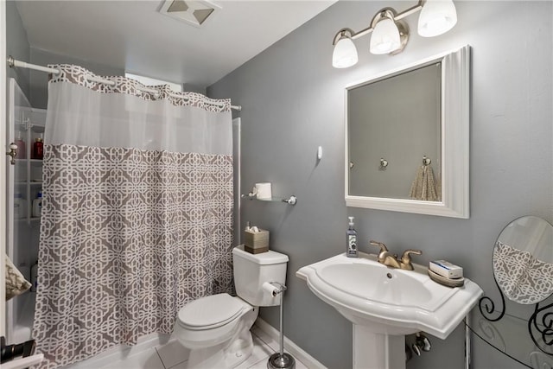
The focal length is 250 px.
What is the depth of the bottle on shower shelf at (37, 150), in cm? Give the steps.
Opposite edges: (38, 137), (38, 159)
Real span ≈ 16.8 cm
Apparent span = 159 - 137 = 22 px
Distance = focal length · real span / apparent span = 250 · 16.8 / 22 = 190.9 cm
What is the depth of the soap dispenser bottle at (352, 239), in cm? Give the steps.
Opposite edges: (352, 216), (352, 257)
Real span ≈ 22.1 cm
Apparent span = 257 - 216 = 41 px
Distance = focal length · real span / apparent span = 250 · 22.1 / 41 = 134.8 cm
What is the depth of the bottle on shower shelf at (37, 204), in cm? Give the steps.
Opposite edges: (38, 192), (36, 217)
Real span ≈ 19.8 cm
Apparent span = √((38 - 36)² + (217 - 192)²) = 25 px
Distance = focal length · real span / apparent span = 250 · 19.8 / 25 = 198.0 cm
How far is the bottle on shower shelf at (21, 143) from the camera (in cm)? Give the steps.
Opposite edges: (20, 131), (21, 159)
Real span ≈ 18.3 cm
Apparent span = √((21 - 20)² + (159 - 131)²) = 28 px
Distance = focal length · real span / apparent span = 250 · 18.3 / 28 = 163.4 cm
